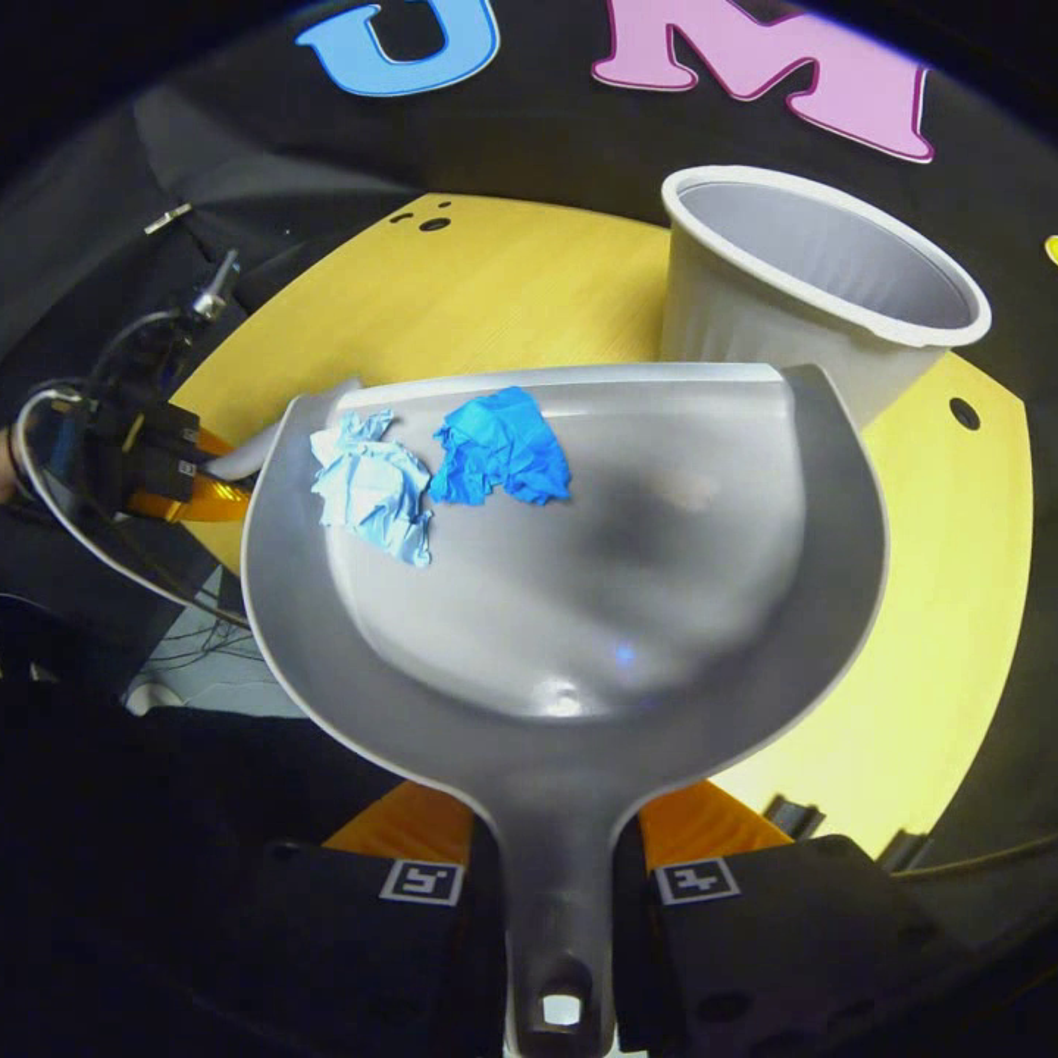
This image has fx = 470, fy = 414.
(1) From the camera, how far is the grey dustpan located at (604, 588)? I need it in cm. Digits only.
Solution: 15.5
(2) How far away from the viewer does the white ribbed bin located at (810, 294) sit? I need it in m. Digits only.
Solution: 0.129
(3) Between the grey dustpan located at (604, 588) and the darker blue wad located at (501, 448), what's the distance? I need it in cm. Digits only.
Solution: 6.7
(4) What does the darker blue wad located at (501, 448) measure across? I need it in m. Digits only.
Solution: 0.044
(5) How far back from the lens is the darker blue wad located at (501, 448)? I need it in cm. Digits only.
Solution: 16.6
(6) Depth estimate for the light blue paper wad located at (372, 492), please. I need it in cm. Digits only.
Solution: 16.4
